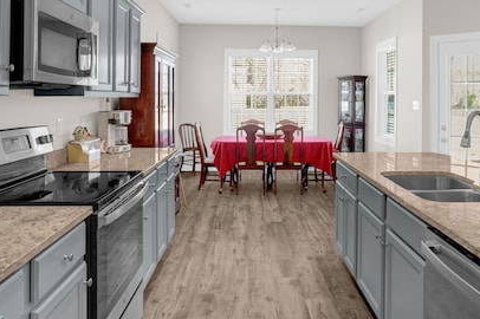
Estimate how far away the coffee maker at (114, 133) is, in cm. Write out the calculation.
Endpoints: (107, 110), (107, 151)
Real span ≈ 34.9 cm
Span in pixels = 151 - 110 = 41 px
Focal length ≈ 420 px
Distance from the camera = focal length · real span / span in pixels = 420 · 34.9 / 41 = 357.5 cm
